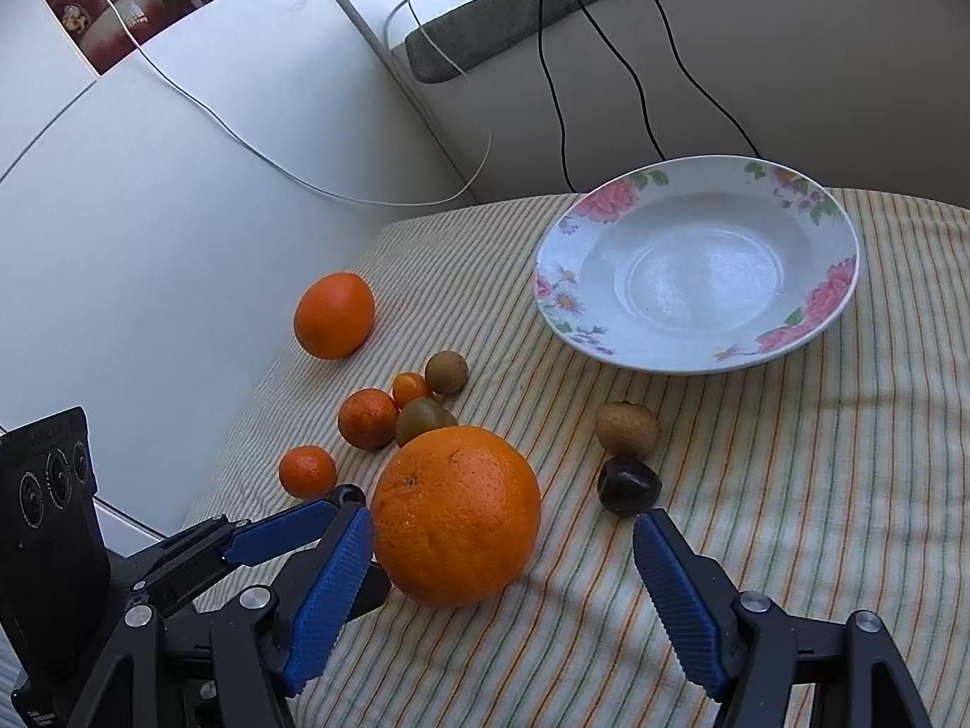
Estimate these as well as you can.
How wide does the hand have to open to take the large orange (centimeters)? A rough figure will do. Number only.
6
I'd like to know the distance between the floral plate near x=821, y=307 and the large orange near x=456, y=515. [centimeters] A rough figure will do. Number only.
17
